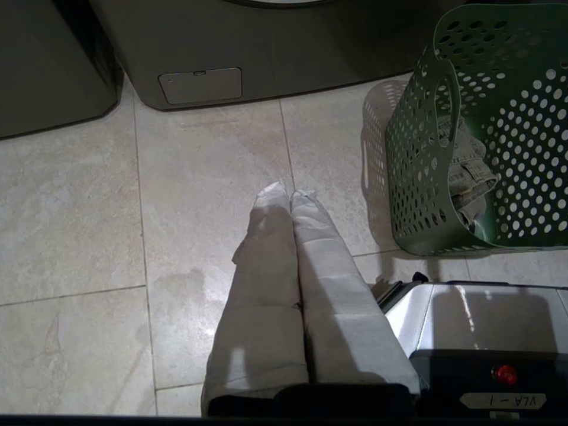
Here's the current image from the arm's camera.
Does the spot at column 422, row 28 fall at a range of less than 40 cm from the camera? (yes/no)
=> No.
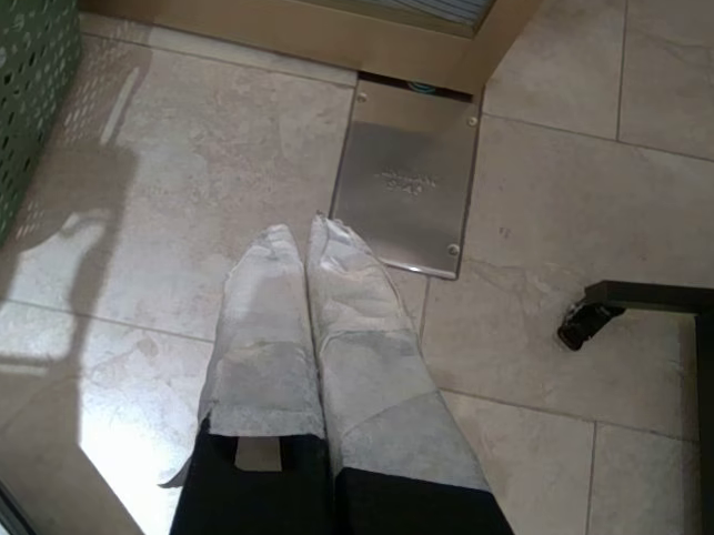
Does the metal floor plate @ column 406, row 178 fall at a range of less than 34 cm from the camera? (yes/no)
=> No.
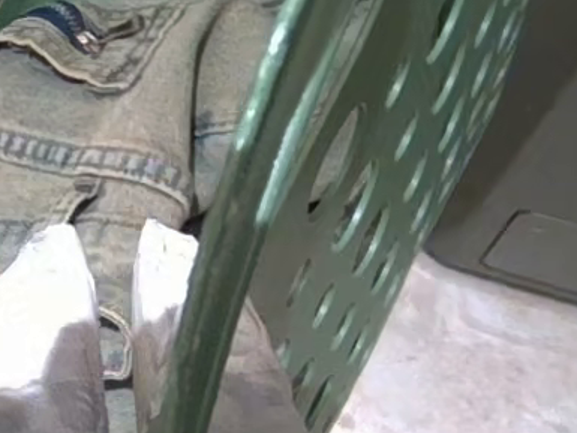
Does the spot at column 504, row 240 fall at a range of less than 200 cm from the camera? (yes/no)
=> Yes.
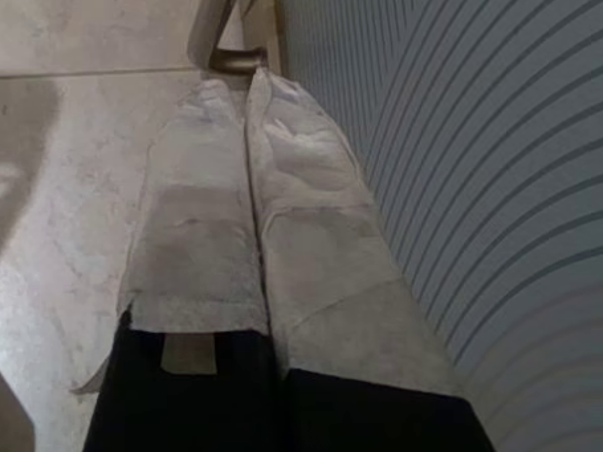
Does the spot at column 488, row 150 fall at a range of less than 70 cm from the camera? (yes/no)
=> Yes.
